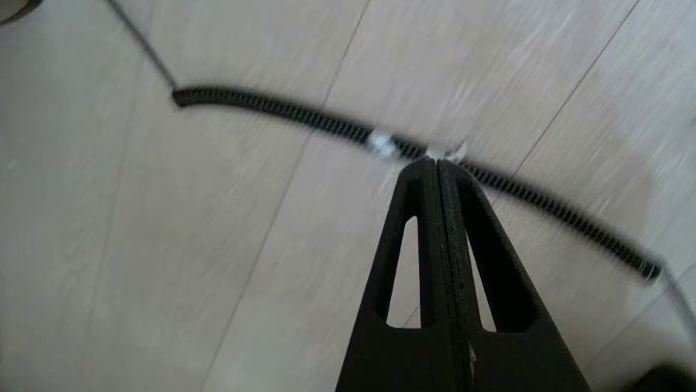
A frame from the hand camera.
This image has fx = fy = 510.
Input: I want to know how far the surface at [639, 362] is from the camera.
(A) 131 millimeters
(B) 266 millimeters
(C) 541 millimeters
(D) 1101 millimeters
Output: (C) 541 millimeters
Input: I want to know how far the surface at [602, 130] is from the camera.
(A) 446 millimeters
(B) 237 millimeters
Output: (A) 446 millimeters
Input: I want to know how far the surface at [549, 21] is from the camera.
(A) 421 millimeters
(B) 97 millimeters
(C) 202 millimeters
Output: (A) 421 millimeters
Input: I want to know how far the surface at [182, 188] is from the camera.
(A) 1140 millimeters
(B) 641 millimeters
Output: (B) 641 millimeters
